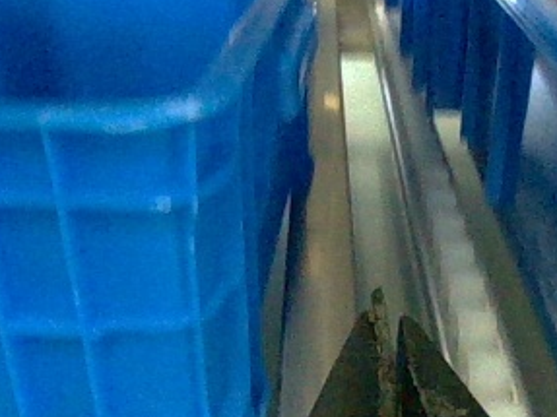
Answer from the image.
Q: the depth at the spot at pixel (493, 404)? I need it in centimeters. Just the number.
A: 36.8
Q: the depth at the spot at pixel (220, 224)? I need it in centimeters. Just the number.
A: 26.8
Q: the depth at the spot at pixel (290, 43)? I need it in centimeters. Just the number.
A: 40.9
Q: the depth at the spot at pixel (216, 357)? I need it in centimeters. Just the number.
A: 28.8
Q: the depth at the spot at pixel (301, 361)? I need it in centimeters. Just the number.
A: 39.5
